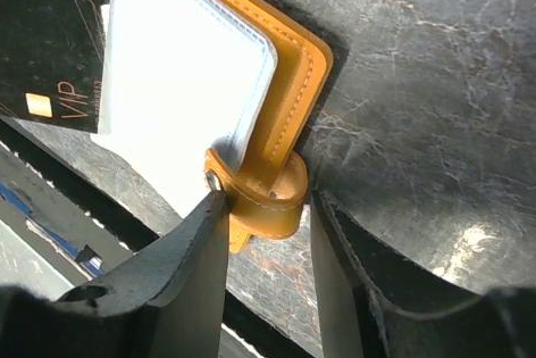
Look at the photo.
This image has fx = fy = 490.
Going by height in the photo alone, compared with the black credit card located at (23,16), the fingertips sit lower.
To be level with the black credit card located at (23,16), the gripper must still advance 4.6 centimetres.
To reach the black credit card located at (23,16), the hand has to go left.
